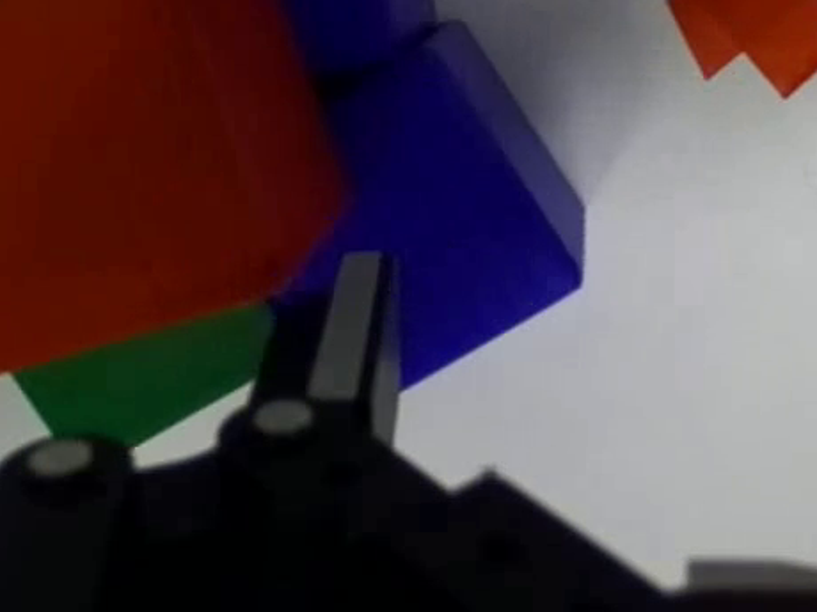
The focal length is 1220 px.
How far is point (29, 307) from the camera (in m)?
0.164
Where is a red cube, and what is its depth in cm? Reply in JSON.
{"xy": [82, 107], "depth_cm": 15.8}
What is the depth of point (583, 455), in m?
0.268
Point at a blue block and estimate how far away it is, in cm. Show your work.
Pixel: (469, 208)
Edge pixels: (332, 101), (489, 337)
Size in the image = √((489 - 332)² + (337 - 101)²) = 283 px
Actual size ≈ 4.9 cm
Distance from the camera = focal length × actual size / size in the image = 1220 × 4.9 / 283 = 21.1 cm
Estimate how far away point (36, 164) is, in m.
0.160
